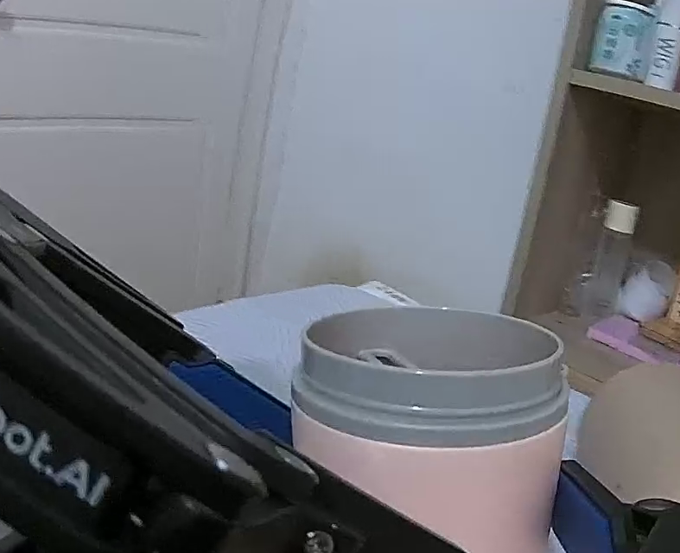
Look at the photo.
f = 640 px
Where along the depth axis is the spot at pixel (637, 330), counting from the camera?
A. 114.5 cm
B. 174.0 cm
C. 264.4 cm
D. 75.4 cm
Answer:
D
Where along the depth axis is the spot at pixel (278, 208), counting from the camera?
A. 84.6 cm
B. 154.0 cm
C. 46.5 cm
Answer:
B
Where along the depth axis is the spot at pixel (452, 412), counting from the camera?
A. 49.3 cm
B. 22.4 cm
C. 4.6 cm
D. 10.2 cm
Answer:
D
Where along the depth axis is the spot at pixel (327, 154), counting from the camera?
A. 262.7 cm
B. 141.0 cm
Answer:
B
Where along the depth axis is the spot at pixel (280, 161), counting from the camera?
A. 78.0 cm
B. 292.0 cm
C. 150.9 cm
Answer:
C
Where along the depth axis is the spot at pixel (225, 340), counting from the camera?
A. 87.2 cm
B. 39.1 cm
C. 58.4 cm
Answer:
B
